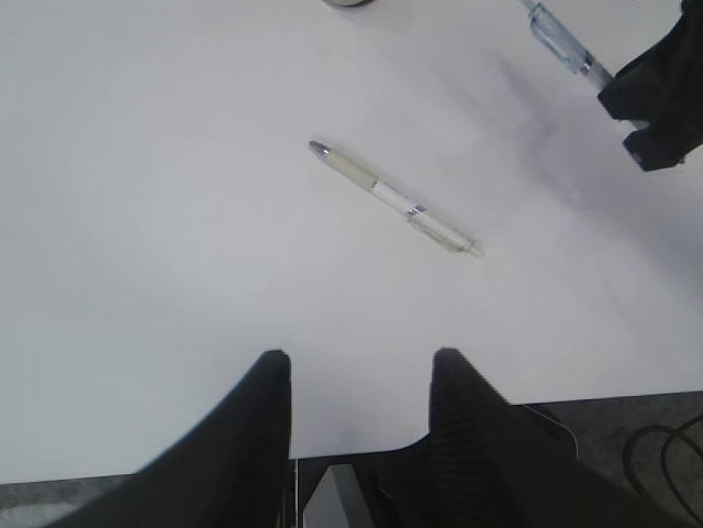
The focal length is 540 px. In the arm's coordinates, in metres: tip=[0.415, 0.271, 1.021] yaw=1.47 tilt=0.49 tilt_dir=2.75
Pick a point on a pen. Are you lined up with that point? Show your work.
Pen: at (421, 219)
Going straight down, the gripper lands at: (300, 329)
Gap right in the picture ≈ 0.085 m
Gap up in the picture ≈ 0.078 m
Picture right, in the arm's axes = (cos(yaw), sin(yaw)) = (cos(1.47), sin(1.47)) = (0.101, 0.995)
Picture up, in the arm's axes = (-sin(yaw), cos(yaw)) = (-0.995, 0.101)
Move = gap right × picture right + gap up × picture up = 0.085 × (0.101, 0.995) + 0.078 × (-0.995, 0.101) = (-0.069, 0.092) m
Goal = tip + move = (0.415, 0.271) + (-0.069, 0.092) = (0.346, 0.363) m
Distance to move = √((-0.069)² + 0.092²) = 0.115 m
Lined up (within 0.02 m)? 0.115 ≥ 0.02, so no
